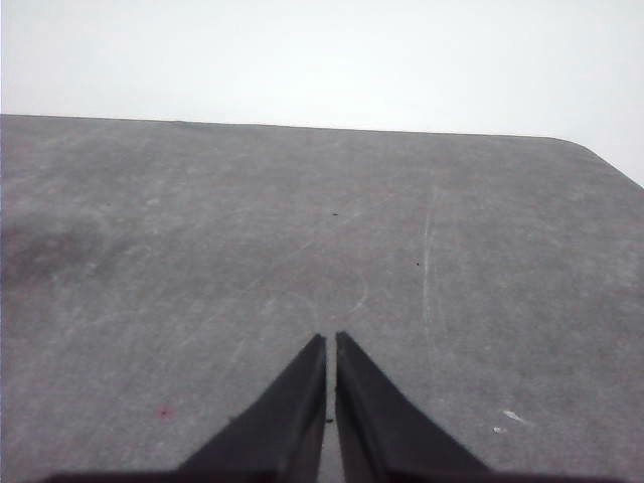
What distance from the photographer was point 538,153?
64.4 centimetres

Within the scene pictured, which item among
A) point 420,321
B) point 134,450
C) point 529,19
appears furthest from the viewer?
point 529,19

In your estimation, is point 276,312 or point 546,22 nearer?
point 276,312

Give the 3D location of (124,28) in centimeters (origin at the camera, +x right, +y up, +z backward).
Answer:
(-28.7, 29.4, -63.6)

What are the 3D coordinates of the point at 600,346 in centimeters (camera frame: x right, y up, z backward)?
(18.2, -7.2, -30.8)

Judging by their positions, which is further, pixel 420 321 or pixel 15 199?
pixel 15 199

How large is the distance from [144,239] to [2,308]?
0.380ft

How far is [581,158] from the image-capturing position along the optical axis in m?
0.634

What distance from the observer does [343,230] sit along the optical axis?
428 mm

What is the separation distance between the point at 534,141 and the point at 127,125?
1.988 feet

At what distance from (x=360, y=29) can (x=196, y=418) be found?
55.7cm

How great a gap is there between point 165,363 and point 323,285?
0.419 ft

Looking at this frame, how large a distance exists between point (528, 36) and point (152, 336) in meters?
0.614

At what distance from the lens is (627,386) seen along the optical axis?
279 mm

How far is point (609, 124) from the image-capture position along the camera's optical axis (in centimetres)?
68.3

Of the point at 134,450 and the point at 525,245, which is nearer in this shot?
the point at 134,450

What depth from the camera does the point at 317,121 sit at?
0.695 m

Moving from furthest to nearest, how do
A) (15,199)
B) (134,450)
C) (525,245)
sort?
(15,199), (525,245), (134,450)

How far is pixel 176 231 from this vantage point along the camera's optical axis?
41.4 centimetres

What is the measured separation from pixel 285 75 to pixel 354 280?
16.35 inches

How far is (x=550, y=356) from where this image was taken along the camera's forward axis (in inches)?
11.76

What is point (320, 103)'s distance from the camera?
0.682 meters

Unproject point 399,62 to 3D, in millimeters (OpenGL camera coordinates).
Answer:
(99, 253, -651)
